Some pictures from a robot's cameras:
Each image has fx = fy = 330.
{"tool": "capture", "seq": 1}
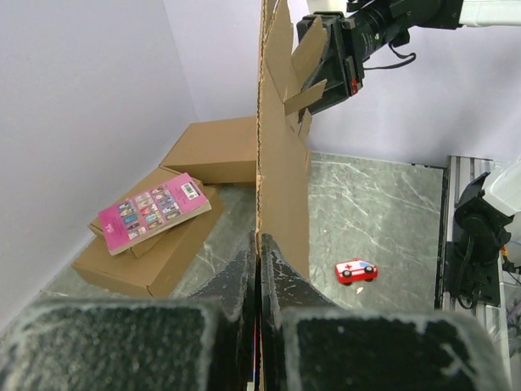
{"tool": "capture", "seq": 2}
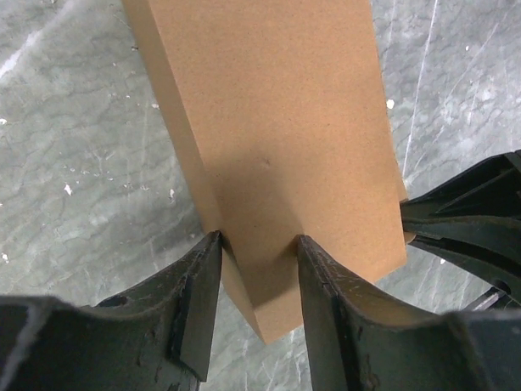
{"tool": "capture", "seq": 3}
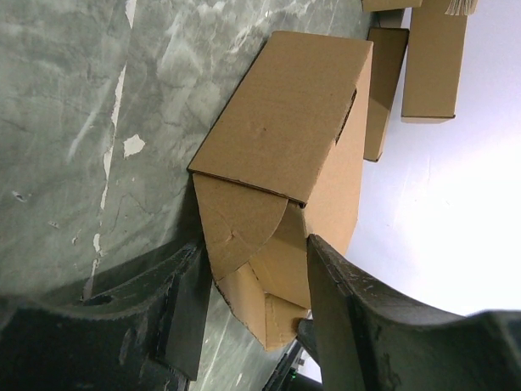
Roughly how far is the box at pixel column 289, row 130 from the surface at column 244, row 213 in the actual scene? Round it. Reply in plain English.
It comes to 4 cm.

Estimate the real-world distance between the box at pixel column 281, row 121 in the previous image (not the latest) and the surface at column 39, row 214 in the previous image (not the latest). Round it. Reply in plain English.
That's roughly 11 cm.

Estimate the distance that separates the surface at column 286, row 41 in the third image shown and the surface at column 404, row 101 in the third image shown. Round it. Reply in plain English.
Somewhere around 31 cm.

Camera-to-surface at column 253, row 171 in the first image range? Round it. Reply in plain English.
About 70 cm.

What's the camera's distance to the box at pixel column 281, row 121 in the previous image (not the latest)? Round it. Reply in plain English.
14 cm.

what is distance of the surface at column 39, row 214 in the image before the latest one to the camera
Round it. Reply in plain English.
Estimated at 15 cm.

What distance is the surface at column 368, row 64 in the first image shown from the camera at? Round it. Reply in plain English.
73 cm.

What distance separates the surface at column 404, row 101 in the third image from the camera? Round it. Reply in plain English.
It's roughly 42 cm from the lens.

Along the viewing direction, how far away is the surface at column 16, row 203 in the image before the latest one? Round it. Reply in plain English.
The camera is 14 cm from the surface at column 16, row 203 in the image before the latest one.

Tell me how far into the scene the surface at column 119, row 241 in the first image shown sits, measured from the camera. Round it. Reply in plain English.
Looks like 60 cm.

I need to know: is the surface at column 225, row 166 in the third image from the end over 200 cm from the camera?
No.

